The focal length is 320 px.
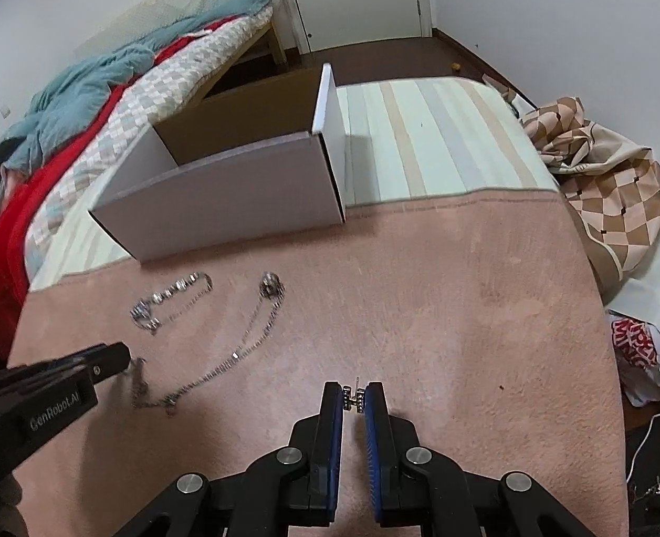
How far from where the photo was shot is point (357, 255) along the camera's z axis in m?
0.19

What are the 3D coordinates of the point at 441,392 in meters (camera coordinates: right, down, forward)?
(0.051, 0.056, 0.134)

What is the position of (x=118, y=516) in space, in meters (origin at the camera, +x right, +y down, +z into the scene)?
(-0.136, 0.144, 0.122)

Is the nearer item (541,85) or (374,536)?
(374,536)

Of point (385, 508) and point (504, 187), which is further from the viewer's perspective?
point (504, 187)

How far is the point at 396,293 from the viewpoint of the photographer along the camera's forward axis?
0.560ft

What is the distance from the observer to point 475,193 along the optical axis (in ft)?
0.66

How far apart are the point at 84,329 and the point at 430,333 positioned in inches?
10.79

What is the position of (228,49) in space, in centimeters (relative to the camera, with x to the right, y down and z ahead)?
(-38.6, -82.5, 96.4)

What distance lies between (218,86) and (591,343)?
233.5 centimetres

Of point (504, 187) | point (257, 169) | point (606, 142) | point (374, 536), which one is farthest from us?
point (606, 142)

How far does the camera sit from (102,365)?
148 millimetres

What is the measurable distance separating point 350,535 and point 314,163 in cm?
18.4

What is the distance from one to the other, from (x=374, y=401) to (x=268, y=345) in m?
0.09

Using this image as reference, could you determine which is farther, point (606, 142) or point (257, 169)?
point (606, 142)

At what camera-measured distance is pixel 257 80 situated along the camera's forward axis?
1.76 metres

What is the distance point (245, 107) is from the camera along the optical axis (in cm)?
25.3

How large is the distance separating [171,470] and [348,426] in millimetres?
104

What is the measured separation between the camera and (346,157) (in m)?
0.26

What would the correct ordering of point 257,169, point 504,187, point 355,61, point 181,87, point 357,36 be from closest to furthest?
1. point 257,169
2. point 504,187
3. point 181,87
4. point 355,61
5. point 357,36

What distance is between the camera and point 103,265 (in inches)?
10.27

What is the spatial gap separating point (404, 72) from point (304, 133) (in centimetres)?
159.3

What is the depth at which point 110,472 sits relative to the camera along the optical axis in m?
0.14
